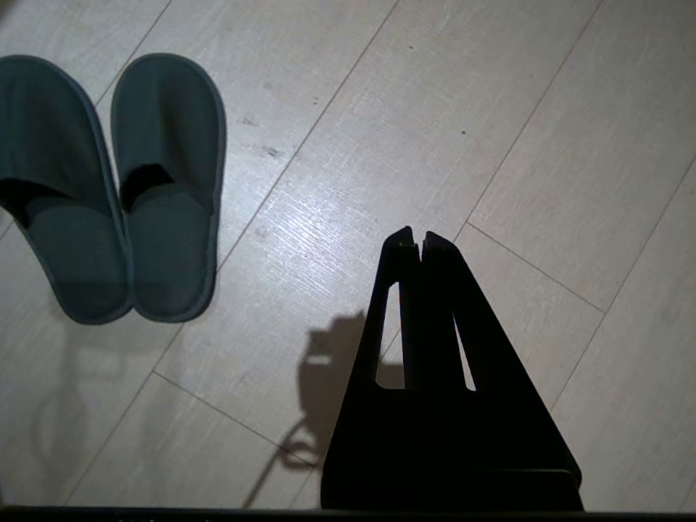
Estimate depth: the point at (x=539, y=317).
20.2 in.
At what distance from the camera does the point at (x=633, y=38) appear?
20.6 in.
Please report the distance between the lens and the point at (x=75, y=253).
19.1 in.
